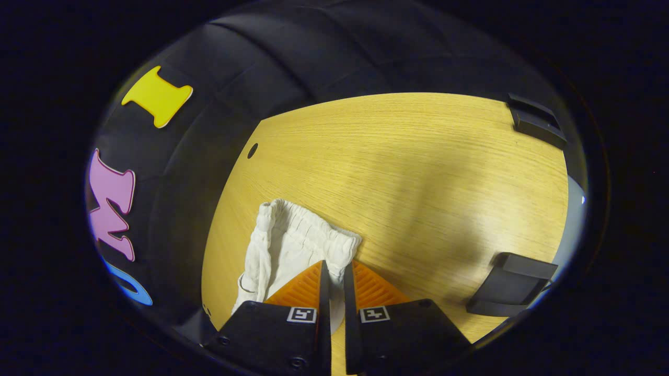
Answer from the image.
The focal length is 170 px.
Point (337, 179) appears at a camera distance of 7.0 inches.
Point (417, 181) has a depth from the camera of 4.8 inches.
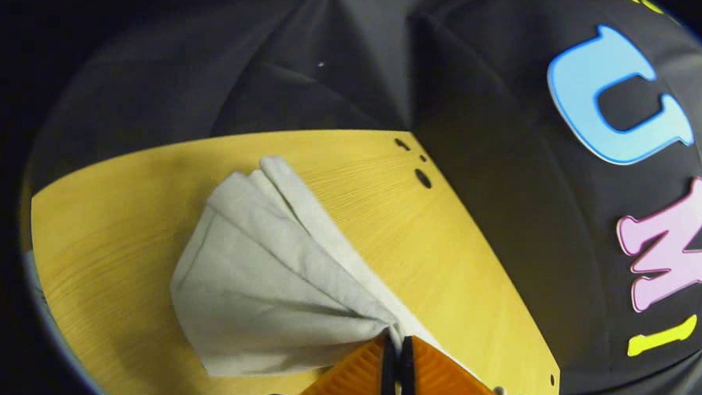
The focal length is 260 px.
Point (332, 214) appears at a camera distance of 11.9 inches.
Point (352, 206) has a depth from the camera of 13.4 inches.
